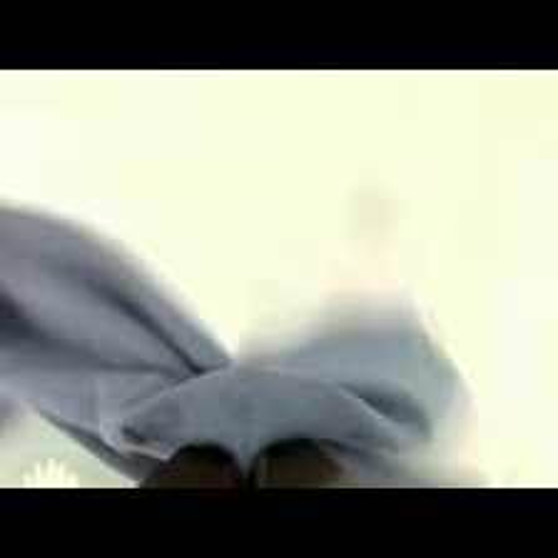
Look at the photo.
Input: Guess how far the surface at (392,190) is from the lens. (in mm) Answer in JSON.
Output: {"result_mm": 421}
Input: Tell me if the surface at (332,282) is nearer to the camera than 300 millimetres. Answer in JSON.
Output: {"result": false}
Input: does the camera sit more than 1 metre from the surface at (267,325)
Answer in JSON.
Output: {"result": false}
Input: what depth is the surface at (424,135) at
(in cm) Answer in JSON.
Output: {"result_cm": 40.7}
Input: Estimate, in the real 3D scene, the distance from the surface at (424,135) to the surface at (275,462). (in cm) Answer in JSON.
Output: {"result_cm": 32.9}
